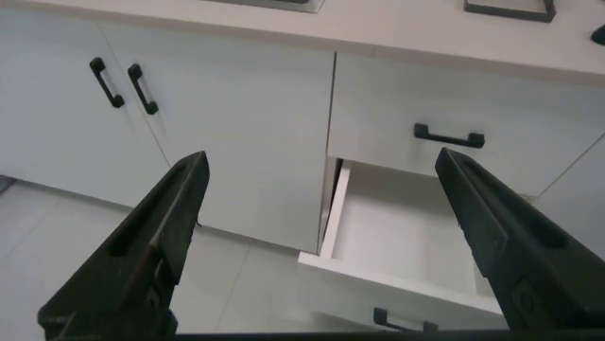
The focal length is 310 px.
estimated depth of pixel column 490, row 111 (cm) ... 41.1
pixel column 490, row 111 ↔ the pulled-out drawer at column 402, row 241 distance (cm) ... 33.2
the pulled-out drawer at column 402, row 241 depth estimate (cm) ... 65.2
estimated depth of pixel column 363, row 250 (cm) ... 63.7
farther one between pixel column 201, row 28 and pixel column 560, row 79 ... pixel column 201, row 28
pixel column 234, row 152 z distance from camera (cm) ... 61.4
